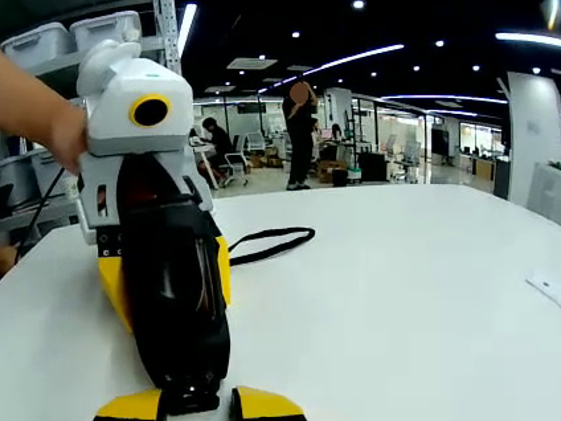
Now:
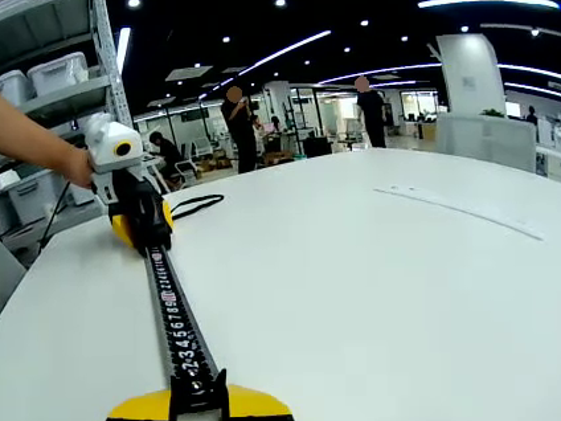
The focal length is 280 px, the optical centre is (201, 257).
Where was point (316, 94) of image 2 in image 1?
[377, 109]
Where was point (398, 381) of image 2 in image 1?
out of view
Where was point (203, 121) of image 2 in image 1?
[259, 115]
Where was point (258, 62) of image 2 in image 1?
[325, 65]
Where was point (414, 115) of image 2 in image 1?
[470, 149]
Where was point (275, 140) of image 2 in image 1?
[331, 148]
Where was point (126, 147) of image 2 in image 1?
[157, 109]
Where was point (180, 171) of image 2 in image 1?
[229, 163]
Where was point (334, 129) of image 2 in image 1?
[391, 147]
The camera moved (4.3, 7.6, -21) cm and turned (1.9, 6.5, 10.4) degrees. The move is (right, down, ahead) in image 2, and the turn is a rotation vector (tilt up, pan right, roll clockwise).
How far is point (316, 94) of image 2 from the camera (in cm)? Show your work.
In image 1: (377, 109)
Lens distortion: too large to triangulate
Depth ≈ 505.1 cm
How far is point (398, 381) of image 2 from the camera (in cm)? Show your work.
In image 1: out of view, so can't triangulate
Depth ≈ 10.3 cm
